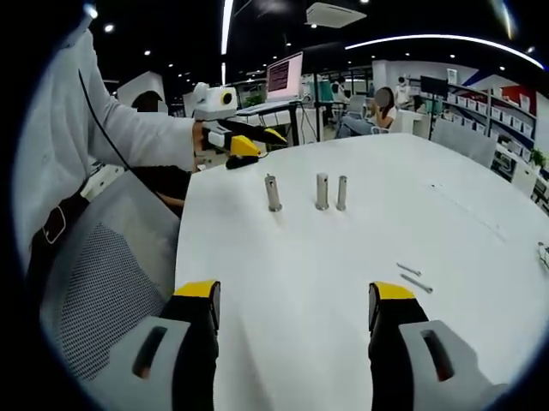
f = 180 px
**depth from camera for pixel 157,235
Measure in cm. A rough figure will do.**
27 cm.

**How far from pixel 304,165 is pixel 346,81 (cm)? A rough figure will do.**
595 cm.

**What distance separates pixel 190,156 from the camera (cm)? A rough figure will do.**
33 cm.

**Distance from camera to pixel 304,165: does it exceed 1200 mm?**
No.

